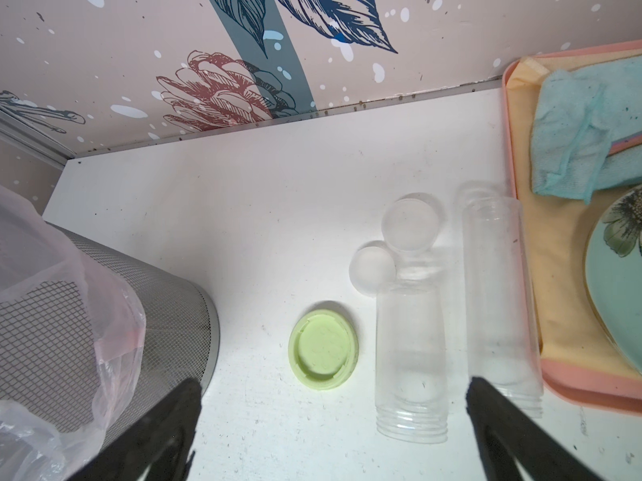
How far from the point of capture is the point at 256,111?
502 mm

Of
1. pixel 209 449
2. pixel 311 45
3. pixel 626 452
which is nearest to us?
pixel 626 452

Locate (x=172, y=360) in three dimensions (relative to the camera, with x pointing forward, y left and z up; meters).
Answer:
(0.292, 0.155, -0.118)

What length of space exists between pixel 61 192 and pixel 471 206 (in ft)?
2.590

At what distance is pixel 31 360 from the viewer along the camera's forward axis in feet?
0.551

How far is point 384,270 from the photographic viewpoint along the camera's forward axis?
0.324 meters

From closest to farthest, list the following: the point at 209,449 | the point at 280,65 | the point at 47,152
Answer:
the point at 209,449, the point at 280,65, the point at 47,152

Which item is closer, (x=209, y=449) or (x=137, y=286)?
(x=137, y=286)

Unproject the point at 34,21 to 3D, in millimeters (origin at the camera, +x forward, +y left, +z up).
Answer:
(404, 413, 294)

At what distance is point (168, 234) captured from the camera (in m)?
0.458

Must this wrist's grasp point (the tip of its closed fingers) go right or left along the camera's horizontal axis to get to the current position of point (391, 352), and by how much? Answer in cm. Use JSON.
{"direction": "right", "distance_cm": 7.3}

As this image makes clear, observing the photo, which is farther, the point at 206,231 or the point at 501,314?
the point at 206,231

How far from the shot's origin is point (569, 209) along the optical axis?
0.271 metres

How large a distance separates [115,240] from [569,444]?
0.658m

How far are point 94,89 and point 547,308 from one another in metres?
0.740

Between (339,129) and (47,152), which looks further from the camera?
(47,152)

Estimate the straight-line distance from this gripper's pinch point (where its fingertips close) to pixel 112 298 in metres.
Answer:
0.210

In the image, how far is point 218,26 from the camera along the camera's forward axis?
382 millimetres

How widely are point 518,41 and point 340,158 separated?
27.2 centimetres

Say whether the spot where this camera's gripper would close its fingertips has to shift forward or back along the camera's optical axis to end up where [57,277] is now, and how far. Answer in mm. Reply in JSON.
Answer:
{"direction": "forward", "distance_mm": 78}

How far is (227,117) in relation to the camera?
1.716ft

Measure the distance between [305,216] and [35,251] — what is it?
267 mm

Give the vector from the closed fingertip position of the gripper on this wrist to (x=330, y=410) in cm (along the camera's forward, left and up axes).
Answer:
(19.8, -0.6, -12.2)

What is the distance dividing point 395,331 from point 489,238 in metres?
0.145

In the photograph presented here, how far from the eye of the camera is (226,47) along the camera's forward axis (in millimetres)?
407

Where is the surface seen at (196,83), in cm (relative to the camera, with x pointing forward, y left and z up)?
(46.9, 21.3, 25.0)

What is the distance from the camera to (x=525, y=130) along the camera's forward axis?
0.319 metres
